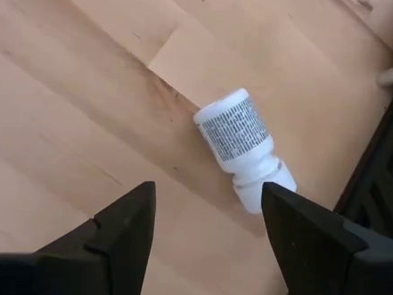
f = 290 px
Compute the distance between the fingertips and the small white bottle seen at (245, 150). The separation between the fingertips and the small white bottle seen at (245, 150) measures 5.8 centimetres.
